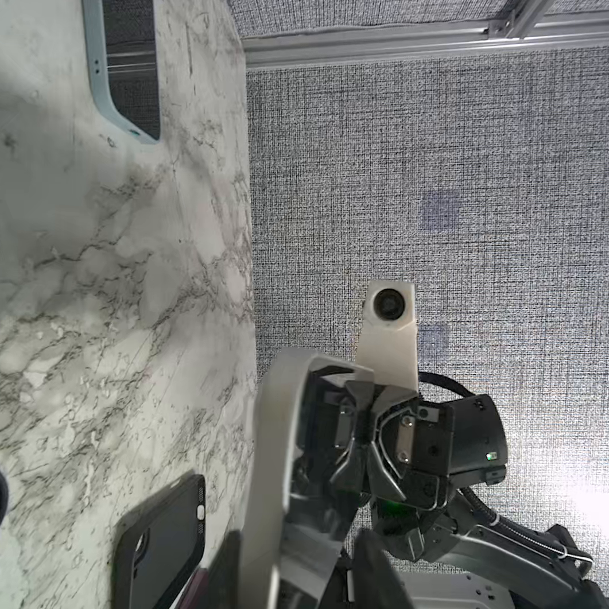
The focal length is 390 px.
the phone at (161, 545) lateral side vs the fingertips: Left
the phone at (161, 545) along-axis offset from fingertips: 5 in
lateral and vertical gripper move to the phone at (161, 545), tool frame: Left by 4 in, down by 7 in
